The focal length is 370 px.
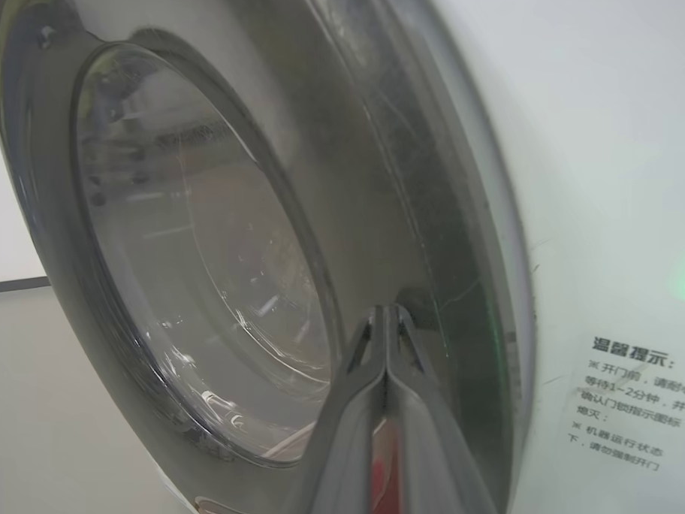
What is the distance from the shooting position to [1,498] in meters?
0.634

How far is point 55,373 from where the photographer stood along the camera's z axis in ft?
3.180

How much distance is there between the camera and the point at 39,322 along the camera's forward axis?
46.85 inches

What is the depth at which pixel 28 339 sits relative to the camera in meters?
1.115

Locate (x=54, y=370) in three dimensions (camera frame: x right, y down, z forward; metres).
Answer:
(-0.736, 0.289, 0.982)

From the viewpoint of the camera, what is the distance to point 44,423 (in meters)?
0.804

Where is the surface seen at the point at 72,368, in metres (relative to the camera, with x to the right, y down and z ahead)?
(-0.693, 0.287, 0.986)

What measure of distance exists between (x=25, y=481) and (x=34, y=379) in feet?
1.184

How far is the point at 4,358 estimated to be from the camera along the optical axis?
3.447ft

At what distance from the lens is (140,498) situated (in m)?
0.615

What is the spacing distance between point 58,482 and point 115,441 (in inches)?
4.01

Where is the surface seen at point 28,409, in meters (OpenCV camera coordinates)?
(-0.698, 0.339, 0.851)

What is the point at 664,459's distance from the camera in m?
0.095

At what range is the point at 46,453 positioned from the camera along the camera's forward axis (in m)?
0.722

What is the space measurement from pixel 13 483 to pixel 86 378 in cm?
29.4
